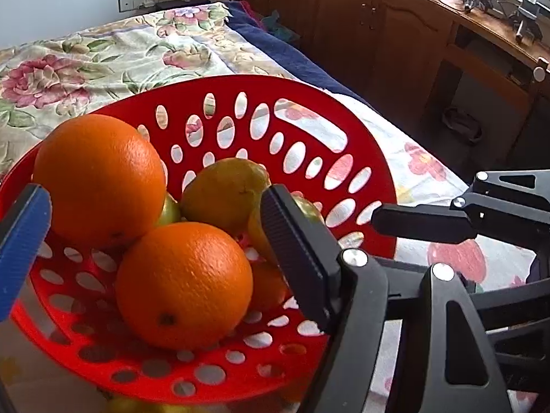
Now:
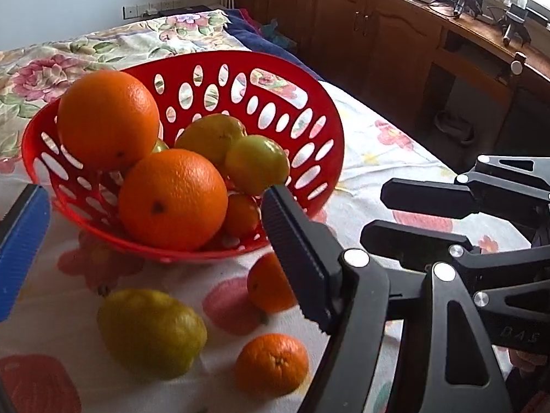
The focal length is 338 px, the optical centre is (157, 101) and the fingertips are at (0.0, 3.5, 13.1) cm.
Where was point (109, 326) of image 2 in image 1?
out of view
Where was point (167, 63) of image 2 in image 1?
[172, 92]
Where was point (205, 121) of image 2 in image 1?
[220, 169]
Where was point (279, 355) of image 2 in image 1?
out of view
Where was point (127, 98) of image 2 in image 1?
[122, 162]
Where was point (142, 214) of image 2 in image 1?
[147, 322]
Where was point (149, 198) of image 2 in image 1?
[156, 306]
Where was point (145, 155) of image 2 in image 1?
[149, 230]
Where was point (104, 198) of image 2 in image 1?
[99, 268]
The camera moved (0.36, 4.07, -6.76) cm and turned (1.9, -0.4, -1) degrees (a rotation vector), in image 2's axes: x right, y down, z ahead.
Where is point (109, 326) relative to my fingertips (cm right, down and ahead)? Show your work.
Same point in image 1: out of view, so can't triangulate
Depth ≈ 16.2 cm
Right of the camera ≈ -2.8 cm
Down from the camera ≈ 13.0 cm
From the fingertips = (right, down, depth) − fingertips = (-2.8, 13.0, 16.2) − (0.0, 3.5, 13.1) = (-2.8, 9.5, 3.1) cm
Between the fingers? no
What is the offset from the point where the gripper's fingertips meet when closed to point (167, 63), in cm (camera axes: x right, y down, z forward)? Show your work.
Same point in image 1: (172, 92)
Lens distortion: small
Corrected for the turn = (172, 92) rotated by (-1.9, 0.4, 1) degrees = (174, 103)
Disparity in y = 103 − 63 = 40 px
Pixels from centre = 103 − 101 = 2 px
Depth = (focal length × move down − pixels from centre × move ahead) / disparity = (338 × 4.07 − 2 × (-6.76)) / 40 = (1375.66 − (-13.52)) / 40 = 1389.18 / 40 = 34.7 cm
Right of the camera = (x − centre x) × depth / focal length = (167 − 157) × 34.7 / 338 = 1.0 cm
Down from the camera = (y − centre y) × depth / focal length = (63 − 101) × 34.7 / 338 = -3.9 cm
From the fingertips = (right, down, depth) − fingertips = (1.0, -3.9, 34.7) − (0.0, 3.5, 13.1) = (1.0, -7.4, 21.6) cm
Between the fingers? no
